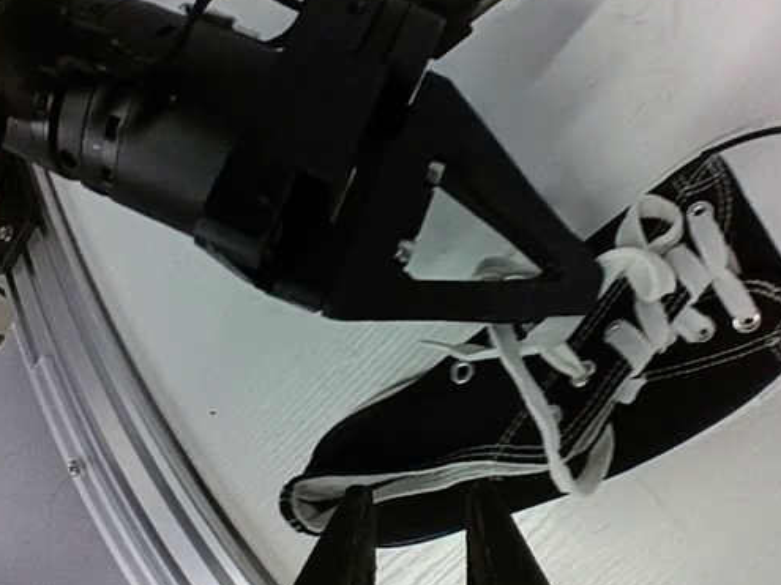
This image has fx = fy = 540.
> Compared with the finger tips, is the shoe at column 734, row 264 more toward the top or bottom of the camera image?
top
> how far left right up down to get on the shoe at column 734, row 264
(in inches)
4.0 to the right, 0.2 up
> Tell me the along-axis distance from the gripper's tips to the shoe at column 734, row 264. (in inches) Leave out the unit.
3.1
